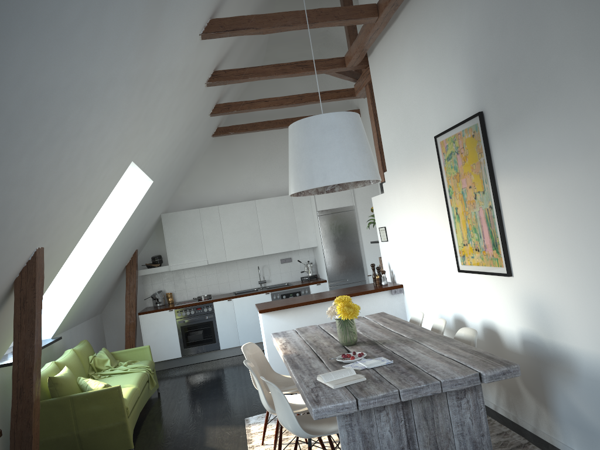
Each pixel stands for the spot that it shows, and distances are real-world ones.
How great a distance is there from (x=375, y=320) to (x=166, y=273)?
484 centimetres

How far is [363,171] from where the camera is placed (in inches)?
142

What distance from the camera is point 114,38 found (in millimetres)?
2955

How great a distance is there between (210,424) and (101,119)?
307 centimetres

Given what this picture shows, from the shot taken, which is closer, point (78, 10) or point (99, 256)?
point (78, 10)

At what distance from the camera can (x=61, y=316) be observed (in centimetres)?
601

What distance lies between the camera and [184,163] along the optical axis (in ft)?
24.6

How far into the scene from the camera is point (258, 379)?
3920 mm

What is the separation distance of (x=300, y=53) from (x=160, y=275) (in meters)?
4.45

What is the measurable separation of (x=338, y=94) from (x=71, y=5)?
17.4ft

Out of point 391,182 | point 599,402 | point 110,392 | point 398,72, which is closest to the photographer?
point 599,402

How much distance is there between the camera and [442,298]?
4916mm

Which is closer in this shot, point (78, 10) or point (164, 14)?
point (78, 10)

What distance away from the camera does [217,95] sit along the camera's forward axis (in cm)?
686

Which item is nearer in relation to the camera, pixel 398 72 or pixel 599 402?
pixel 599 402

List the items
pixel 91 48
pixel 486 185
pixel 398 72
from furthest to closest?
pixel 398 72 > pixel 486 185 > pixel 91 48

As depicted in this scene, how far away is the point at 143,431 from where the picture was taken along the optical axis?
5.11m

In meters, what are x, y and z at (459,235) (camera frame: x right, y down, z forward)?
(1.32, 0.09, 4.31)

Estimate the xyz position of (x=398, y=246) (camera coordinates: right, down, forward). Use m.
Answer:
(1.13, 0.24, 5.92)

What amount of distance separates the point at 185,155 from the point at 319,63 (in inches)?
94.1

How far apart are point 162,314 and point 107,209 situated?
230 cm

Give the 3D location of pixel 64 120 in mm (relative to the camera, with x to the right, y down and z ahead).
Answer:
(-1345, -597, 2964)

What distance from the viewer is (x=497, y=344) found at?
4.01m
